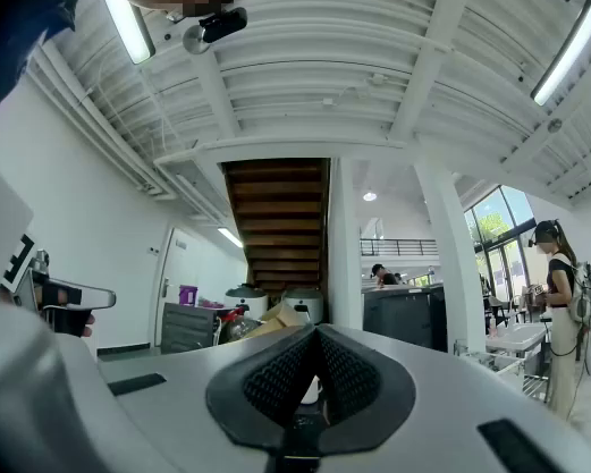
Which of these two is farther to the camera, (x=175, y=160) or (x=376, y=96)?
(x=175, y=160)

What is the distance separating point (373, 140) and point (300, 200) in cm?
116.3

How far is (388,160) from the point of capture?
1558 millimetres

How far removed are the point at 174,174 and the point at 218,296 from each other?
3.038 meters

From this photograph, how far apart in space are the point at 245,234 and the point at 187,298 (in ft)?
4.651

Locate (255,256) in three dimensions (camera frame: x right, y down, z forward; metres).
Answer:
(-0.645, 0.328, 2.750)

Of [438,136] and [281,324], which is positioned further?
[438,136]

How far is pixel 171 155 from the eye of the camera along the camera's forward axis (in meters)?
1.556

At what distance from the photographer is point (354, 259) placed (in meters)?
1.249

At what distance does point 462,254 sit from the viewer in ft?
3.057

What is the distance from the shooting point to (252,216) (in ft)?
7.889

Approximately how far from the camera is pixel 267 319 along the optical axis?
1.377 meters

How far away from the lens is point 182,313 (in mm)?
1152

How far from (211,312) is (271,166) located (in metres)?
1.614

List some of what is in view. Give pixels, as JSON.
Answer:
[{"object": "cup", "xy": [311, 391]}]

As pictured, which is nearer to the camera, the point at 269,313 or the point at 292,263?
the point at 269,313

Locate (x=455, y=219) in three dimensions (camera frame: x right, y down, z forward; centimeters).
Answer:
(129.4, -14.7, 104.0)

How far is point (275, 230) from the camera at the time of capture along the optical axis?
97.15 inches
